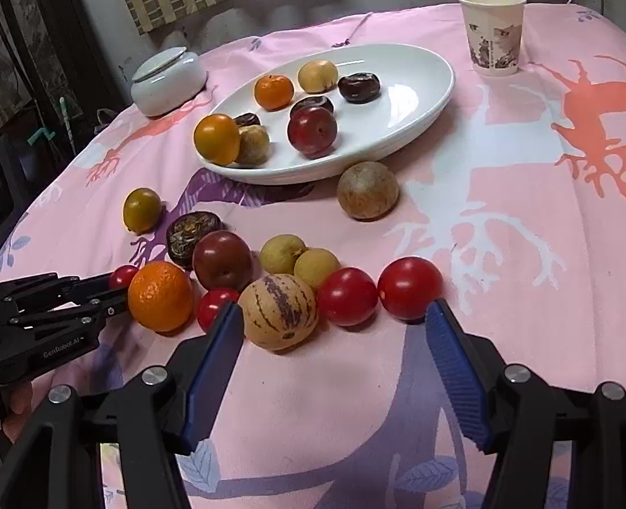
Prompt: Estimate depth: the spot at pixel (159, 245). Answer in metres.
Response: 0.281 metres.

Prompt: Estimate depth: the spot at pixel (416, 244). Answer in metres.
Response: 0.200 metres.

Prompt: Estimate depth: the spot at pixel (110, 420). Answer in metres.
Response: 0.070 metres.

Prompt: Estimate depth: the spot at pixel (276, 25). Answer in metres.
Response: 1.013 metres.

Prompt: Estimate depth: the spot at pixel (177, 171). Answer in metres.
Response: 0.358 metres.

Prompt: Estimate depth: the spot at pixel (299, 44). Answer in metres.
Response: 0.507 metres.

